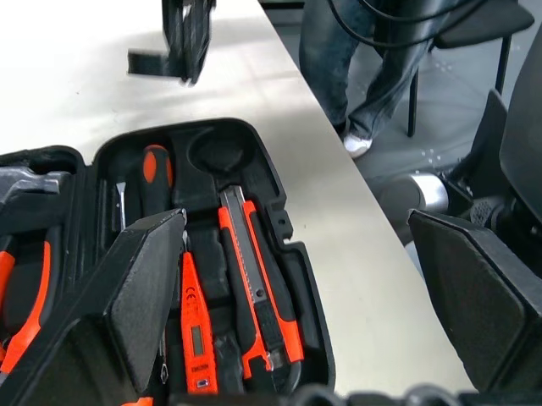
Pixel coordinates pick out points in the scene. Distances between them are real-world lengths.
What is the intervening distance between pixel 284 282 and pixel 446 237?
0.149 meters

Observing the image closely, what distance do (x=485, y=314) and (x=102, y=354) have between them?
0.075m

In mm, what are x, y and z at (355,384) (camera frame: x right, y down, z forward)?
(51, 109, 198)

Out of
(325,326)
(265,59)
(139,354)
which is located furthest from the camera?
(265,59)

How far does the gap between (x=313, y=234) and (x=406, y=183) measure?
0.231 metres

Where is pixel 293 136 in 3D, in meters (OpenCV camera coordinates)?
(0.022, -0.063, 0.315)

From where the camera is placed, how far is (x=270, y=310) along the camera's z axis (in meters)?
0.207

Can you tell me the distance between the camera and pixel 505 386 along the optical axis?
0.064 metres

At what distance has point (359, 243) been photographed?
9.91 inches

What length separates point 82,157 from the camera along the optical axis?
270 millimetres

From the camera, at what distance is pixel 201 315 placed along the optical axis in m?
0.204

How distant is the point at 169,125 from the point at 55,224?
120 mm

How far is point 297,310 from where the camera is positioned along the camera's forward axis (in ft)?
0.688

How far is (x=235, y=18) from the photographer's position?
443 mm

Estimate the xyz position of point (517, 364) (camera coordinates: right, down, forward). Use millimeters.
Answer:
(46, 30, 62)

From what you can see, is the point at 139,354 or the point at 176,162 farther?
the point at 176,162

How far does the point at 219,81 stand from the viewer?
1.190ft

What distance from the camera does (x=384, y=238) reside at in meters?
0.254

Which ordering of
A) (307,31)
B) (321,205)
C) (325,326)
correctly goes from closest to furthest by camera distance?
1. (325,326)
2. (321,205)
3. (307,31)

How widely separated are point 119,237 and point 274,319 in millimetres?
148

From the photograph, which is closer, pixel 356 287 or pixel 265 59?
pixel 356 287

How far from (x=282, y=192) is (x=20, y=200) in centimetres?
19.3

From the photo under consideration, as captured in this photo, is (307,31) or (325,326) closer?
(325,326)
